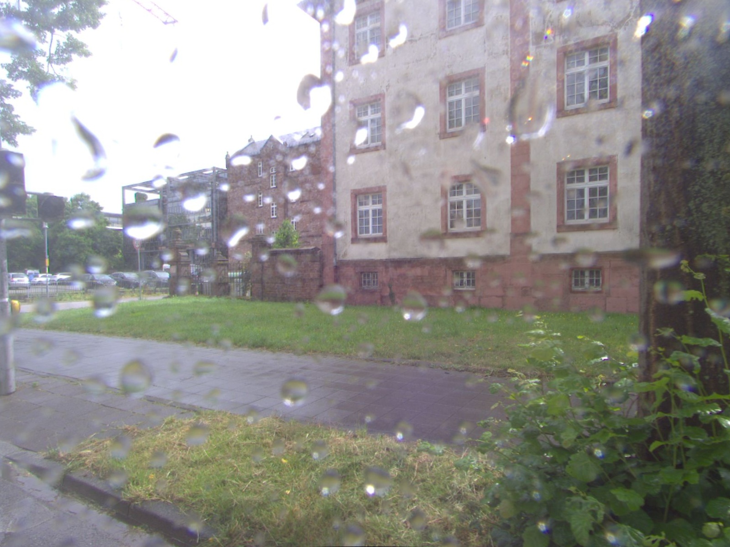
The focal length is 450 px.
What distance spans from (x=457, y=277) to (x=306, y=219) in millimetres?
45028

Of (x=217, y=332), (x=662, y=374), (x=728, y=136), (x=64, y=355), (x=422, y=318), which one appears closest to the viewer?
(x=728, y=136)

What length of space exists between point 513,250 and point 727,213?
12.9m

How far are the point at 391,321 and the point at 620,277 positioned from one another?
6.95 metres

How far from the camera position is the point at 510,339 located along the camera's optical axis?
753 cm

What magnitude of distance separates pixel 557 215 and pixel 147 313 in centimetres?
1266

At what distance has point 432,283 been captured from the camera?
15715mm

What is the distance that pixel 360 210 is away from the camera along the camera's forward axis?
17.5 metres

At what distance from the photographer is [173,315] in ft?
41.4

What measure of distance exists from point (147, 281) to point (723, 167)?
35480 millimetres

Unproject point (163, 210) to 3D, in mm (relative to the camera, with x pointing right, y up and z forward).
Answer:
(-34344, 10323, 76631)

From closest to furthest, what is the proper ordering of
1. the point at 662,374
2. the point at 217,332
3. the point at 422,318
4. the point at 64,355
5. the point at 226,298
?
1. the point at 662,374
2. the point at 64,355
3. the point at 217,332
4. the point at 422,318
5. the point at 226,298

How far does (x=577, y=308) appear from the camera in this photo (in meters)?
13.2

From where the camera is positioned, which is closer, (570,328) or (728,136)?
(728,136)

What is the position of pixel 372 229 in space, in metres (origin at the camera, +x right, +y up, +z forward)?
(0.27, 1.61, 17.24)

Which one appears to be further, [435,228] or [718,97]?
[435,228]

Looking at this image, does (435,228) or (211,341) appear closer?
(211,341)

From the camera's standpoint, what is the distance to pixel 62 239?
73.7m

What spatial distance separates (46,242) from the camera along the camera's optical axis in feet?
254

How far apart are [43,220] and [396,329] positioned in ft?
20.1

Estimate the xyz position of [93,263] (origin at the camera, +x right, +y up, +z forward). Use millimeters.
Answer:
(-44838, 1521, 74032)

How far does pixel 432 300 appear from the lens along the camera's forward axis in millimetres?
15691

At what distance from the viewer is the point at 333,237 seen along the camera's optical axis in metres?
18.0
